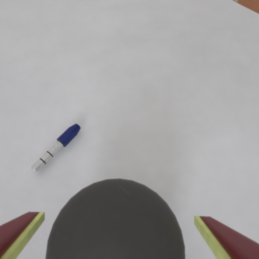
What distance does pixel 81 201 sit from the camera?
0.298 feet

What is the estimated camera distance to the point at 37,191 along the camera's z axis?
152mm

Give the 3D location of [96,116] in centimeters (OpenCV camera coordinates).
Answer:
(-3.1, -1.3, 19.4)

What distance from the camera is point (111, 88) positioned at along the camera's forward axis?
0.217 m

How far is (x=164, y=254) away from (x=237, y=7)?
1.225ft

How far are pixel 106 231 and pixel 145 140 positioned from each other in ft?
0.358

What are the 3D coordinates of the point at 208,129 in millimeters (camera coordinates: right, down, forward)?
(72, 0, 189)

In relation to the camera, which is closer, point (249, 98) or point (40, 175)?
point (40, 175)

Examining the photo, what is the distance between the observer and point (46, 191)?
15.2 cm

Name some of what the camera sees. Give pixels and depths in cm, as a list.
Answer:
- plug (57,146): 16.6 cm
- ball (116,224): 7.9 cm

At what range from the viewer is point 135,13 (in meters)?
0.310

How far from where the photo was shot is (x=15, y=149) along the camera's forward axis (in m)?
0.172

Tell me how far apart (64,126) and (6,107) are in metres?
0.064

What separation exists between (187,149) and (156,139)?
0.027 m

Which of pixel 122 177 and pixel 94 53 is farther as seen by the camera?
pixel 94 53

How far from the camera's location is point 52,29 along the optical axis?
0.280 meters

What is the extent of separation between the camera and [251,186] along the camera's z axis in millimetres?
159

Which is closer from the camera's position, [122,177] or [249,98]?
[122,177]
